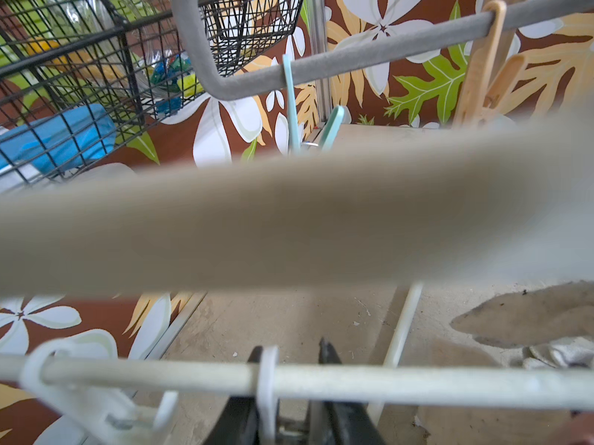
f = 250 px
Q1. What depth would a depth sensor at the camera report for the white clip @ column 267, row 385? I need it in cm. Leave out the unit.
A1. 6.4

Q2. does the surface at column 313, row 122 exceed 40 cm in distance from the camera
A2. yep

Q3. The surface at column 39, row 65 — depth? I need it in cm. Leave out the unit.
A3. 9.6

